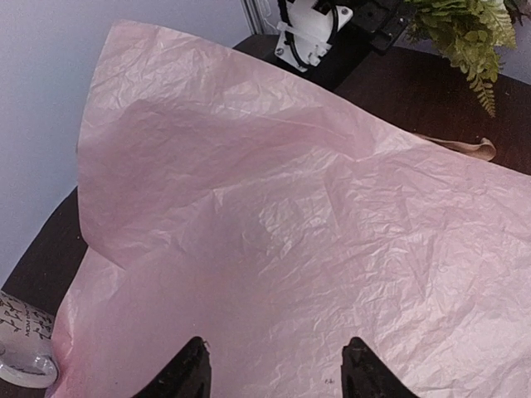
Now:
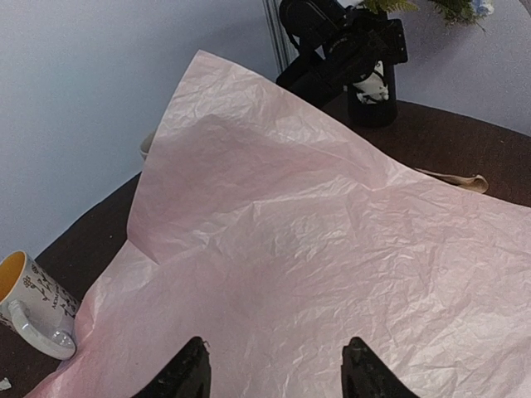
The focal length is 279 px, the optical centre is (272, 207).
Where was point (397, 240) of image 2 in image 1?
[388, 228]
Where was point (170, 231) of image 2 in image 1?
[126, 235]
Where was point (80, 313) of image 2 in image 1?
[55, 333]
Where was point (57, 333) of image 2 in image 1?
[38, 359]
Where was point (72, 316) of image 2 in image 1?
[48, 338]
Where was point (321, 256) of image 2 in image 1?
[297, 252]
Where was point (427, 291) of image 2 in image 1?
[424, 295]
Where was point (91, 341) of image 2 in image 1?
[72, 359]
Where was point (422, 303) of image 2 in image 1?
[417, 311]
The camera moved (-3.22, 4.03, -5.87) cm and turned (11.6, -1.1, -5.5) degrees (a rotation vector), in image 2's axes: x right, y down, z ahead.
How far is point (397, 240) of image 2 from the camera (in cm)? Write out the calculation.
Match in image 1: (388, 228)
Lens distortion: too large to triangulate
Depth ≈ 28.9 cm
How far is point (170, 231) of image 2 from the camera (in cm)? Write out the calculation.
Match in image 1: (126, 235)
Lens distortion: too large to triangulate
Depth ≈ 32.2 cm
